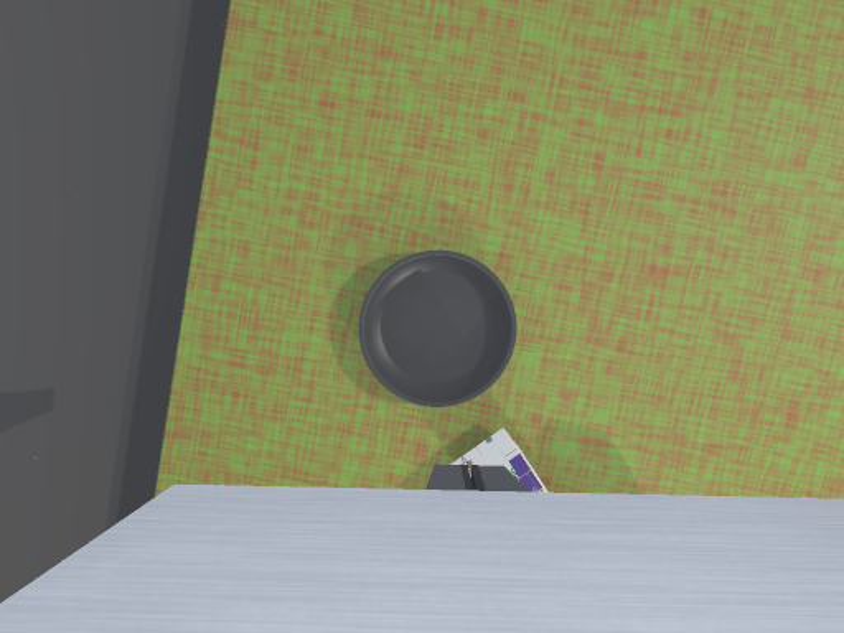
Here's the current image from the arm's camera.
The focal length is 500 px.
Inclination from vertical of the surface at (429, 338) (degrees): 90
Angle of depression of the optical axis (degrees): 84
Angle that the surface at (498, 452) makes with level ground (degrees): 57
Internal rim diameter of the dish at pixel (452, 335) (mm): 115
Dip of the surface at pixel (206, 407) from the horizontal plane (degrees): 0
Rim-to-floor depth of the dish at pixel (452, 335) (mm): 17
